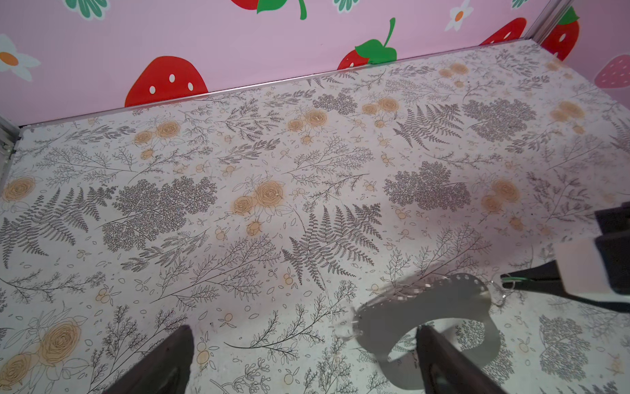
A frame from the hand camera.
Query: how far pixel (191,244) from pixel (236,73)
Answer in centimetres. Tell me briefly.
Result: The Euclidean distance from pixel (191,244) to pixel (236,73) measures 34.0 centimetres.
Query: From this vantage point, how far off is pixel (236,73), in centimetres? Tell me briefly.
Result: Relative to the camera, pixel (236,73) sits at a depth of 46.7 centimetres.
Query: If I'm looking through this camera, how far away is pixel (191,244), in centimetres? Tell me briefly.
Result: The depth of pixel (191,244) is 29.5 centimetres.
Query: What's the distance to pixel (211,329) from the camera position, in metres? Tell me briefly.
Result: Pixel (211,329) has a depth from the camera of 0.247 metres.
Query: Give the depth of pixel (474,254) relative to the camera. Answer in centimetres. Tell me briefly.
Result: In this image, the depth of pixel (474,254) is roughly 31.2 centimetres.
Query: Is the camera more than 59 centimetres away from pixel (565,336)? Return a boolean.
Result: False
